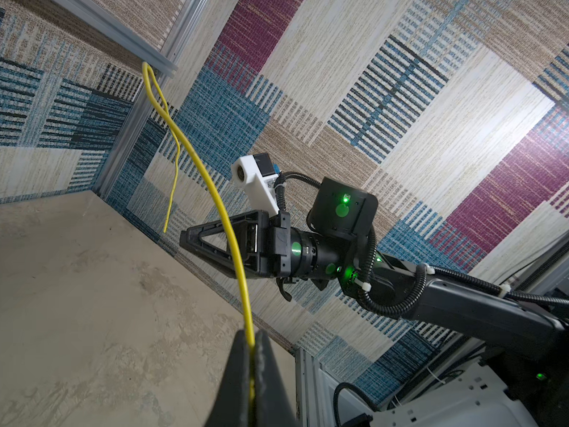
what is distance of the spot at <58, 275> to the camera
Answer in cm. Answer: The spot at <58, 275> sits about 38.2 cm away.
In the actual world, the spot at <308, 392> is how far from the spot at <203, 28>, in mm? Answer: 877 mm or so.
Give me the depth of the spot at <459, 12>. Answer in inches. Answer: Close to 21.6 in.
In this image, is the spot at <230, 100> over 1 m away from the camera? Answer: No
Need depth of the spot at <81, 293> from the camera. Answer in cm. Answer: Depth: 38.8 cm.
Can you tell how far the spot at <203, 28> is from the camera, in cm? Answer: It's roughly 57.1 cm from the lens.
